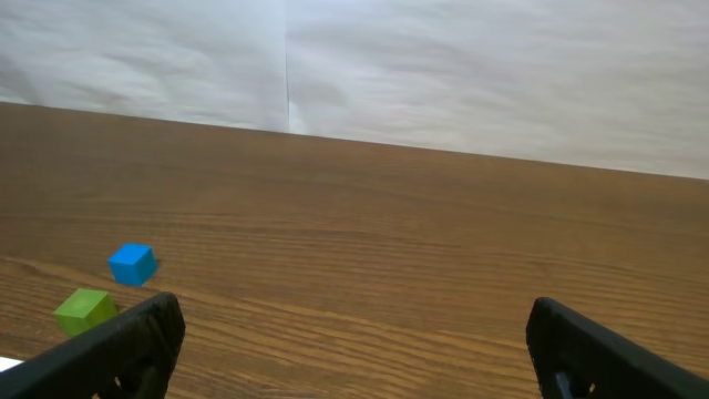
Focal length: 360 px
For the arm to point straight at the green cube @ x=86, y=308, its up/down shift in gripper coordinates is 125 mm down.
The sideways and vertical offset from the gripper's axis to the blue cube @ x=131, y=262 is 202 mm left and 125 mm down.
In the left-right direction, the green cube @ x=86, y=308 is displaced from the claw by 204 mm left.
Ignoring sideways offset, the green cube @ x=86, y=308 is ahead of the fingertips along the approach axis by 125 mm.
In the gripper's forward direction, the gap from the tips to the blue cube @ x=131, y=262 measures 182 mm.
